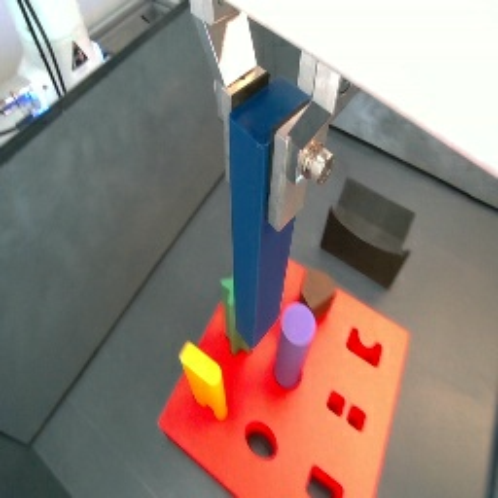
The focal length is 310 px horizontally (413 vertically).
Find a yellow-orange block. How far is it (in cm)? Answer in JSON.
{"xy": [203, 378], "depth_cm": 26.7}
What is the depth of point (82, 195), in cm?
42.0
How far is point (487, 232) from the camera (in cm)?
52.4
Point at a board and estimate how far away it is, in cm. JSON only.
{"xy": [370, 399], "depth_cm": 35.5}
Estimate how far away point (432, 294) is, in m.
0.47
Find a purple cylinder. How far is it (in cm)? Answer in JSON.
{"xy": [294, 347], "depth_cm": 28.5}
